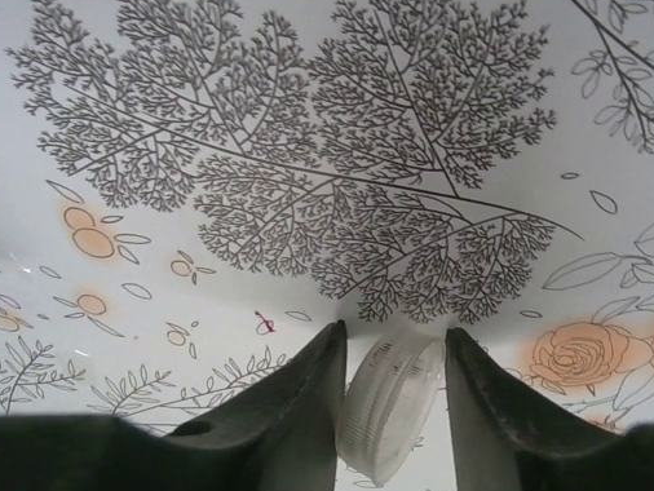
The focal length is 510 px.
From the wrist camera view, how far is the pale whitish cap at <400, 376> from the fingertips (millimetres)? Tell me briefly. Measured at the fingertips, my distance to the pale whitish cap at <400, 376> is 14 mm.
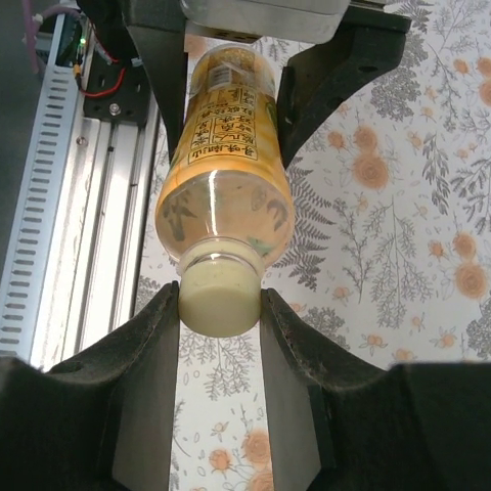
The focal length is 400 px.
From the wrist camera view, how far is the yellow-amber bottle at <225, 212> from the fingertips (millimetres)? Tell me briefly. Measured at the fingertips, my distance to the yellow-amber bottle at <225, 212> is 33 mm.
